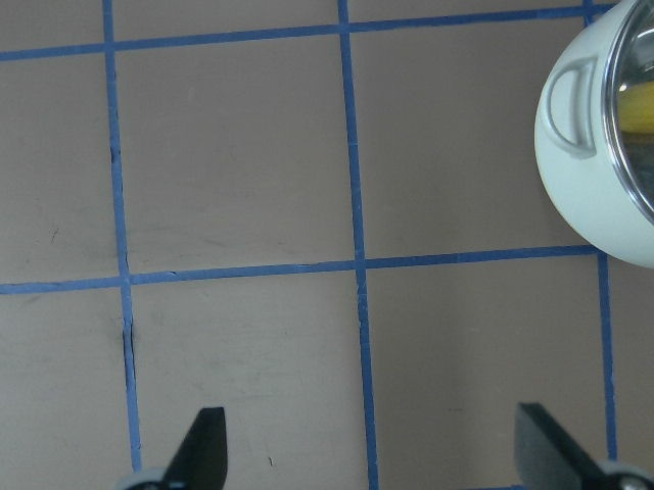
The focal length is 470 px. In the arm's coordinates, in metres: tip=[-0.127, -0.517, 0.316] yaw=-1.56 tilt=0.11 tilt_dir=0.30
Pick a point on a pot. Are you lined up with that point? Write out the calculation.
Pot: pixel (594, 138)
Where the gripper would land: (353, 305)
Error right in the picture ≈ 0.176 m
Error up in the picture ≈ 0.136 m
Picture right, in the arm's axes = (cos(yaw), sin(yaw)) = (cos(-1.56), sin(-1.56)) = (0.011, -1.000)
Picture up, in the arm's axes = (-sin(yaw), cos(yaw)) = (1.000, 0.011)
Move = error right × picture right + error up × picture up = 0.176 × (0.011, -1.000) + 0.136 × (1.000, 0.011) = (0.138, -0.175) m
Goal = tip + move = (-0.127, -0.517) + (0.138, -0.175) = (0.011, -0.692) m
Length of the move = √(0.138² + (-0.175)²) = 0.223 m
Lined up (within 0.02 m)? 0.223 ≥ 0.02, so no
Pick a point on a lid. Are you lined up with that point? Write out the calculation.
Lid: pixel (637, 132)
Where the gripper would land: (353, 305)
Error right in the picture ≈ 0.244 m
Error up in the picture ≈ 0.153 m
Picture right, in the arm's axes = (cos(yaw), sin(yaw)) = (cos(-1.56), sin(-1.56)) = (0.011, -1.000)
Picture up, in the arm's axes = (-sin(yaw), cos(yaw)) = (1.000, 0.011)
Move = error right × picture right + error up × picture up = 0.244 × (0.011, -1.000) + 0.153 × (1.000, 0.011) = (0.156, -0.242) m
Goal = tip + move = (-0.127, -0.517) + (0.156, -0.242) = (0.029, -0.759) m
Length of the move = √(0.156² + (-0.242)²) = 0.288 m
Lined up (within 0.02 m)? 0.288 ≥ 0.02, so no
